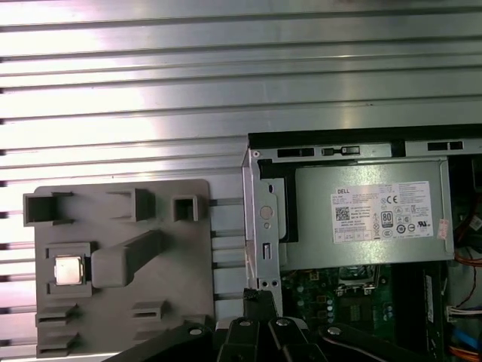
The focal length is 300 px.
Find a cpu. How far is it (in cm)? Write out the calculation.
Position in the image: (69, 270)
Edges: (54, 271), (83, 271)
Size in pixels = 83 - 54 = 29 px
True size ≈ 3.4 cm
Depth = focal length × true size / size in pixels = 300 × 3.4 / 29 = 35.2 cm
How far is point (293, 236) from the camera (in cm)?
21.2
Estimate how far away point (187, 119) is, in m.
0.385
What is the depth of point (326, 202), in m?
0.224
